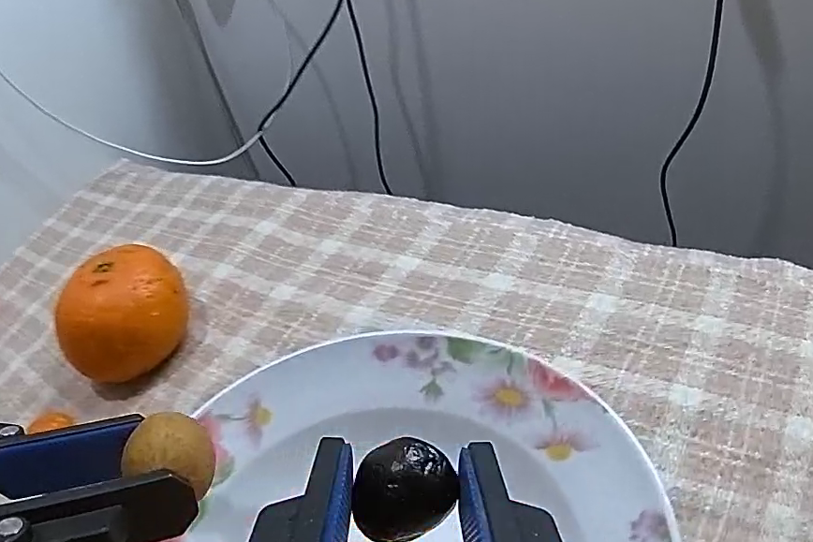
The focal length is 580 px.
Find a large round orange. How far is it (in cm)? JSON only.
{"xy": [121, 310], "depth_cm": 24.8}
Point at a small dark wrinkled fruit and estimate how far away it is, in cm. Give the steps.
Location: (406, 479)
Opposite edges: (380, 446), (423, 533)
Apparent size = sqrt((423 - 380)^2 + (533 - 446)^2) = 97 px
Physical size: about 2.1 cm
Depth = focal length * physical size / apparent size = 580 * 2.1 / 97 = 12.6 cm
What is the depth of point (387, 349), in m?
0.207
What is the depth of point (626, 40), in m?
0.333
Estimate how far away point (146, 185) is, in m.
0.431
